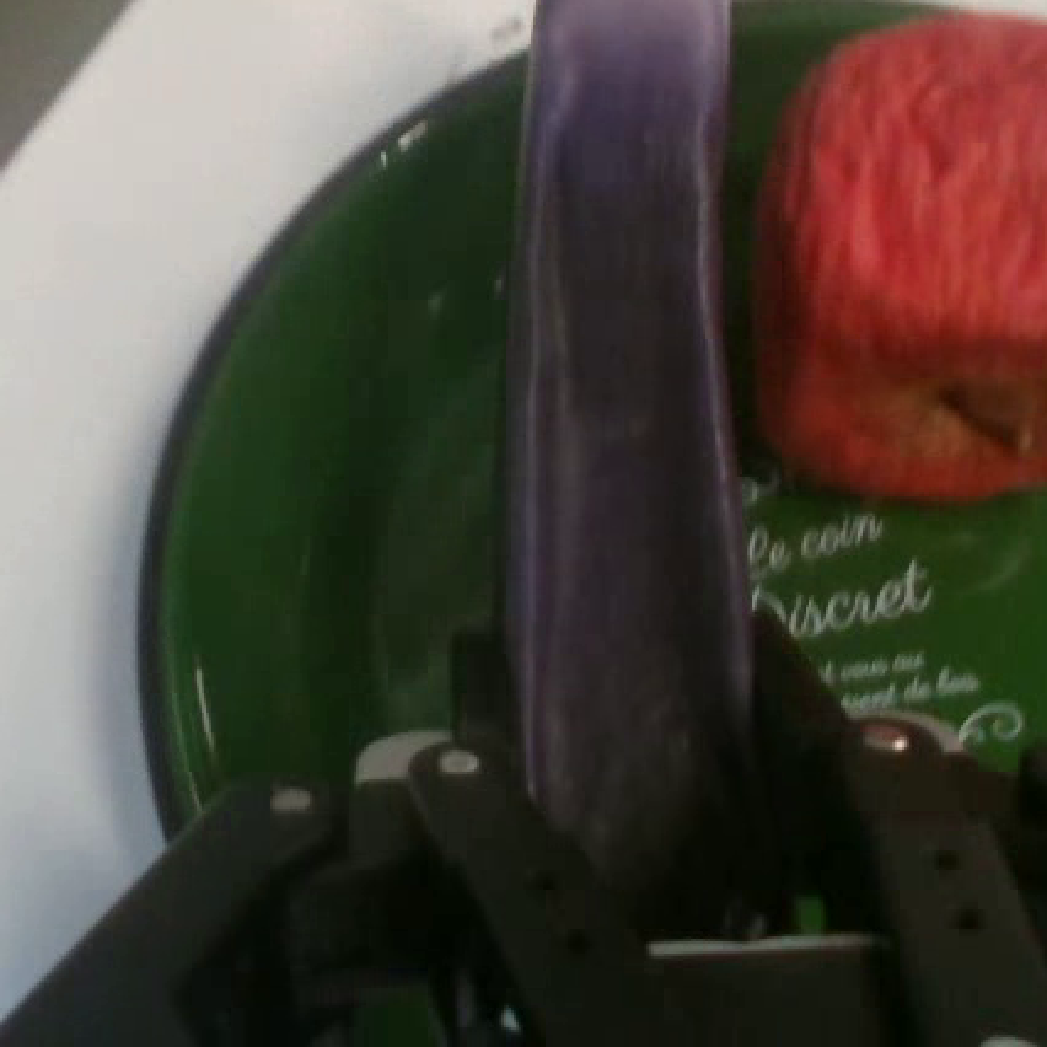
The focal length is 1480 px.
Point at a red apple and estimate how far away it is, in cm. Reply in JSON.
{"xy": [947, 274], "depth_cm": 22.2}
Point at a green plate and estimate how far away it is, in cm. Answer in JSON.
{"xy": [325, 512], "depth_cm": 26.8}
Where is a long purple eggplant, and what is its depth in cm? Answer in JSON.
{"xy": [625, 605], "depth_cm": 17.1}
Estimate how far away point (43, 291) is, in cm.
30.3
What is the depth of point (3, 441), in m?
0.291
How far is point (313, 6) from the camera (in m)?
0.324
